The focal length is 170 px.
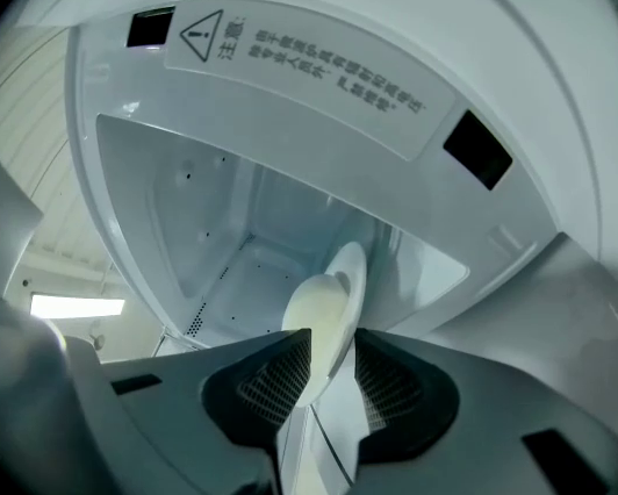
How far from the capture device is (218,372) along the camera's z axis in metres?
0.05

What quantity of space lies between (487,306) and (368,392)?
3.46 inches

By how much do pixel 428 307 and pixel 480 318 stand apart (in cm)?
4.7

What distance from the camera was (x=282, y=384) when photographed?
74 millimetres

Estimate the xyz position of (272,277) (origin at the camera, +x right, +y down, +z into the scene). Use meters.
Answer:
(-0.078, 0.062, 0.367)

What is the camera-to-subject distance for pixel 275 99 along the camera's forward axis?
36 mm

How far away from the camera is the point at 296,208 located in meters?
0.35

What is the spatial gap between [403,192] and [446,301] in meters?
0.07

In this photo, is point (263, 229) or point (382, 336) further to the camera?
point (263, 229)

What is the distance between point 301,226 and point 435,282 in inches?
12.62

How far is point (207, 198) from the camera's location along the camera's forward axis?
211 mm

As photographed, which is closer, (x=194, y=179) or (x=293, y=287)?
(x=194, y=179)

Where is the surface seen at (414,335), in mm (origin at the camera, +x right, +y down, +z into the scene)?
(73, 63, 104)

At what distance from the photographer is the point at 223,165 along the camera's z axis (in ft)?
0.70

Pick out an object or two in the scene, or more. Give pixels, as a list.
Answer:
- pale round dish (329, 298)

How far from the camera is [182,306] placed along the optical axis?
199 mm

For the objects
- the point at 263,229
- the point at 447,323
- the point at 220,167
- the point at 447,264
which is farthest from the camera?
the point at 263,229

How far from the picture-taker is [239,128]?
41 mm
